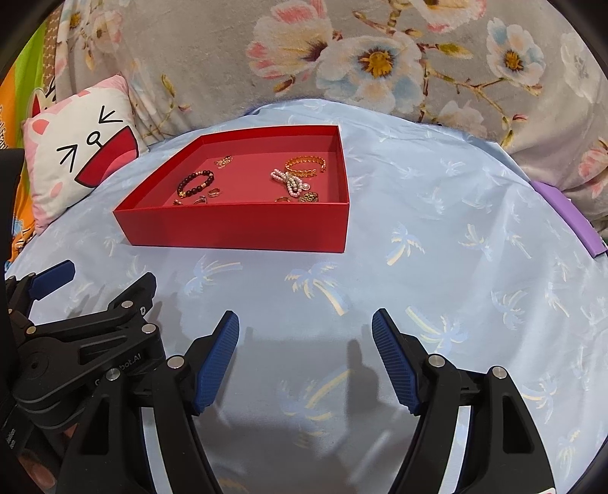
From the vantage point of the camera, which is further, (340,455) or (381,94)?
(381,94)

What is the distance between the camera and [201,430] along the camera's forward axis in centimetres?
9.7

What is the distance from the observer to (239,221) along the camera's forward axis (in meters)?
0.182

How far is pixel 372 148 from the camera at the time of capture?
0.342 metres

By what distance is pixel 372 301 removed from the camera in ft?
0.533

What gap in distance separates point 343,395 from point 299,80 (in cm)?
51.5

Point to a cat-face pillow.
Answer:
[72,156]

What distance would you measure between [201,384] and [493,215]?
0.338 meters

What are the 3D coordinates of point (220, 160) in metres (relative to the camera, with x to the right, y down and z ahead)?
(-0.148, -0.166, 0.368)

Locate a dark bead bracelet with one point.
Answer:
(195, 183)

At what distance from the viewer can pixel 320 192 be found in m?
0.272

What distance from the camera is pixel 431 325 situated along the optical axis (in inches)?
5.66

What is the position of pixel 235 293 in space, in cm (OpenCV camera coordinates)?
(-5.3, 2.8, 17.2)

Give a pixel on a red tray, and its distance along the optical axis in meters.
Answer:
(236, 228), 0.189 meters

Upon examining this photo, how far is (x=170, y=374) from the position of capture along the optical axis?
0.200 ft

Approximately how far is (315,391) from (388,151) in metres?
0.350

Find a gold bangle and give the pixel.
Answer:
(305, 166)

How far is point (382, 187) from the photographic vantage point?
0.910 feet

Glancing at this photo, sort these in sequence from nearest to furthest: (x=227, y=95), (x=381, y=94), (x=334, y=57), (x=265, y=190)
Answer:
(x=265, y=190) → (x=334, y=57) → (x=381, y=94) → (x=227, y=95)

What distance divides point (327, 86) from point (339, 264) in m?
0.407

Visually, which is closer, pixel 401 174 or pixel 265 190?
pixel 265 190
